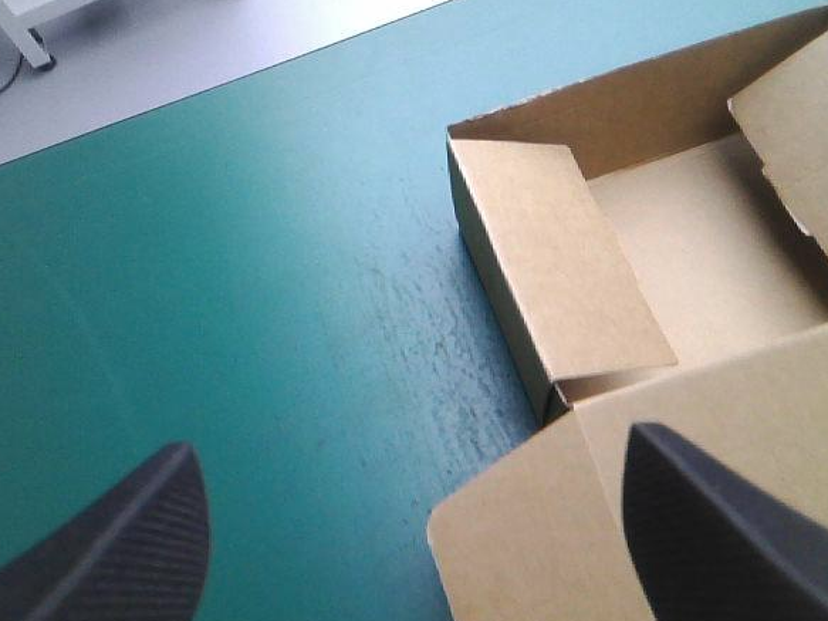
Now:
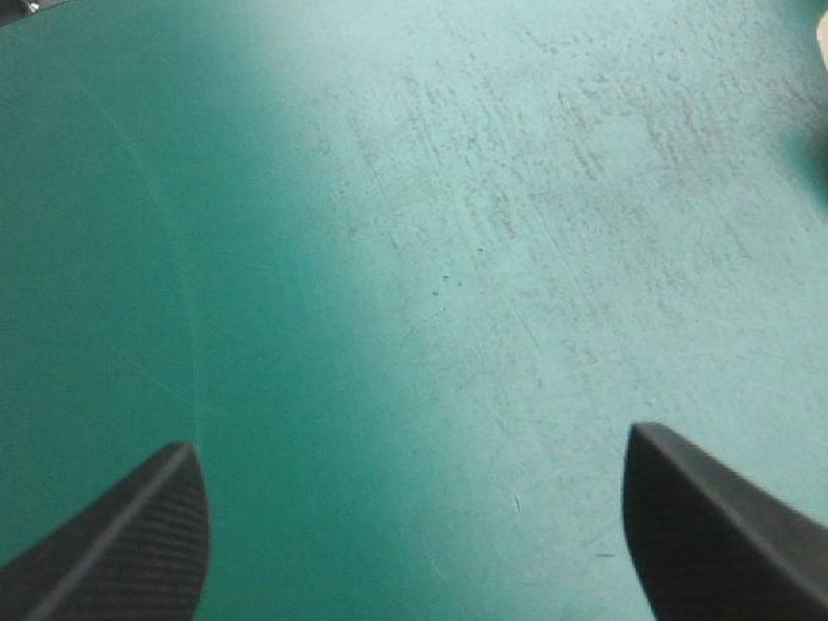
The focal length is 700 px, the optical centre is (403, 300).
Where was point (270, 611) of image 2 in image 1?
out of view
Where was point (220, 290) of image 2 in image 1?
hidden
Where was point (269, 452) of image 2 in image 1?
out of view
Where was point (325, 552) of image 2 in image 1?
out of view
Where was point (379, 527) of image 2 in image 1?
out of view
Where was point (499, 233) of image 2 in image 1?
[467, 458]
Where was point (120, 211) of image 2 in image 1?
[81, 416]
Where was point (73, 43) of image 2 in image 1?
[29, 211]
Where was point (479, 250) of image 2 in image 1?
[448, 477]
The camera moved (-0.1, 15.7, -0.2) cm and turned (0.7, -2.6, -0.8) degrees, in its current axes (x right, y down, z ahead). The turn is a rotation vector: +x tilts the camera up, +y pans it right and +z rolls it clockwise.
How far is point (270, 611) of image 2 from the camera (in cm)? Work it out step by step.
Same point in image 1: out of view, so can't triangulate
Depth by eye ≈ 38.4 cm
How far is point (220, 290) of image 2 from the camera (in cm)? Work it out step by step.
Same point in image 1: hidden, so can't triangulate
Depth by eye ≈ 48.5 cm
